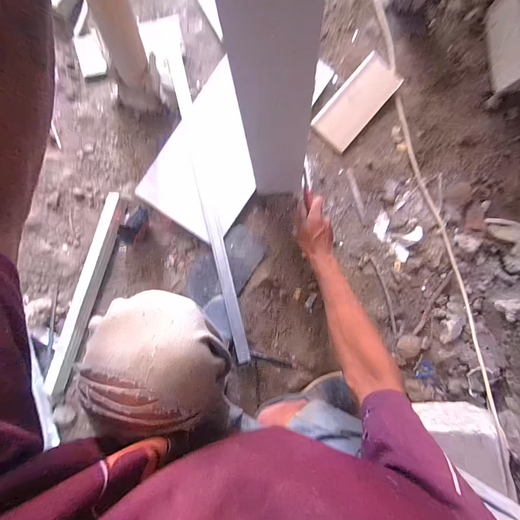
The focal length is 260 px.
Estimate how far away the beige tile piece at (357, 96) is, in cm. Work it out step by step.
Opposite edges: (389, 65), (324, 140)
Physical size: about 22.7 cm
Apparent size = sqrt((389 - 324)^2 + (140 - 65)^2) = 99 px
Depth = focal length * physical size / apparent size = 260 * 22.7 / 99 = 59.6 cm
